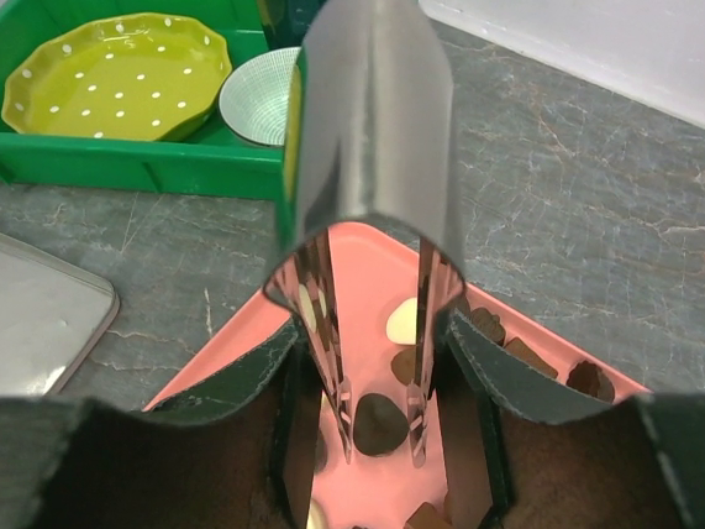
Looking at this photo's reflection in a mirror, which side of the picture is the yellow dotted plate located at (138, 76) on, left or right?
=> right
If the photo were rotated 180 degrees, which side would the yellow dotted plate located at (138, 76) end up on, left or right?
=> right
